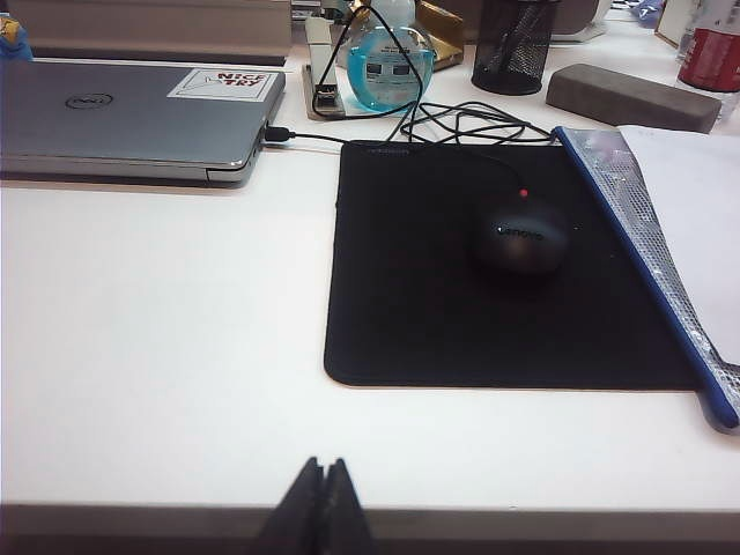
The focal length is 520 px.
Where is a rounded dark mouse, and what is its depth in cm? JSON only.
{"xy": [520, 234], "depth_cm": 31.8}
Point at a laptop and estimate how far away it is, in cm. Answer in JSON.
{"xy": [104, 121], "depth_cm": 44.4}
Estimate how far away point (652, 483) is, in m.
0.223
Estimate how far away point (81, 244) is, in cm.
34.2
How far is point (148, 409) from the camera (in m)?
0.243
